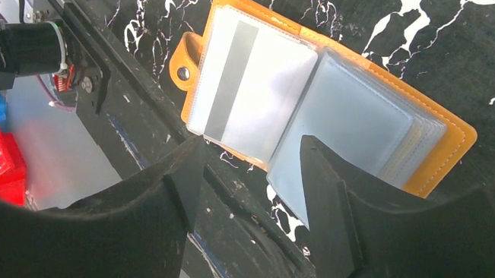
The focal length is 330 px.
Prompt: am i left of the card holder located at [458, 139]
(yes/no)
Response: Yes.

